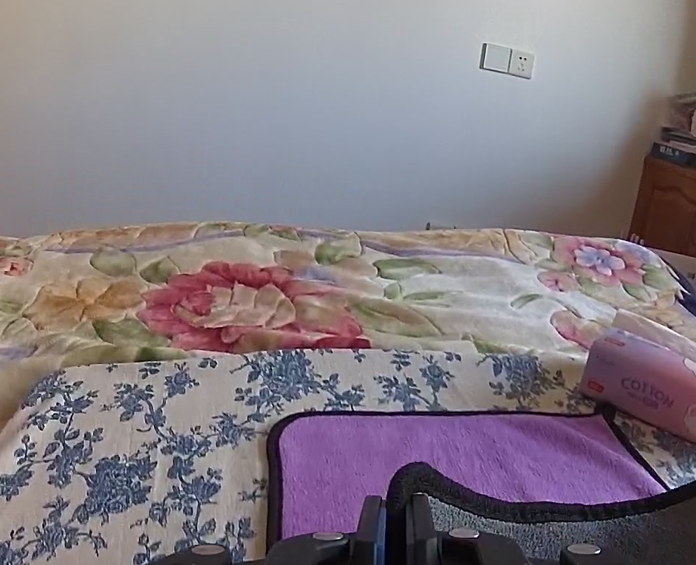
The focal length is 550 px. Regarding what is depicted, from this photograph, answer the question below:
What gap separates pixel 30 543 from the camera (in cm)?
25.3

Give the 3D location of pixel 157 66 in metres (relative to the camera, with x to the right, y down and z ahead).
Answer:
(-0.546, -0.636, 1.432)

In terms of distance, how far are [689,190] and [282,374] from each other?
5.170 feet

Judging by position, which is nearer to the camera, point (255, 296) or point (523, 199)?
point (255, 296)

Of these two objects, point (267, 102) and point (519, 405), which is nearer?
point (519, 405)

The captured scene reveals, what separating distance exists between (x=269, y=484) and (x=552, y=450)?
211mm

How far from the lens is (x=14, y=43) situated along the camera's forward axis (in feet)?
4.317

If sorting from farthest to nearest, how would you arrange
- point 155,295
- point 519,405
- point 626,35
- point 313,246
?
1. point 626,35
2. point 313,246
3. point 155,295
4. point 519,405

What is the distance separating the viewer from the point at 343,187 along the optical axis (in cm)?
164.2

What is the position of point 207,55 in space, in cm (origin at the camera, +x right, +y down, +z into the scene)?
(-40.3, -65.7, 144.6)

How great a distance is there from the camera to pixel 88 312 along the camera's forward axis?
0.599m

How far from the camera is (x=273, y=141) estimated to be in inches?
61.58

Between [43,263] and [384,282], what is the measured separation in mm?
499

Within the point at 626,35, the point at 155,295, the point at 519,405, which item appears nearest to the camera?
the point at 519,405

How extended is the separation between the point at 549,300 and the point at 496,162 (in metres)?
1.021

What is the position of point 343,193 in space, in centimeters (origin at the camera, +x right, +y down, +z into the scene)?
(-1.5, -26.9, 164.5)

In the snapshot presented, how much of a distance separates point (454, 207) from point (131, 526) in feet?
5.076

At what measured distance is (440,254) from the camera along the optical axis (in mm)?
867

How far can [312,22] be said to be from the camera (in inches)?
57.34

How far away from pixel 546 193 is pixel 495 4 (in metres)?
0.647

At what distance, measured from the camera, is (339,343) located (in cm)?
55.0

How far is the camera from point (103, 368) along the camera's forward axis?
1.494 feet

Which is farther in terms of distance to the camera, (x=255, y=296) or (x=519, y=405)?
(x=255, y=296)
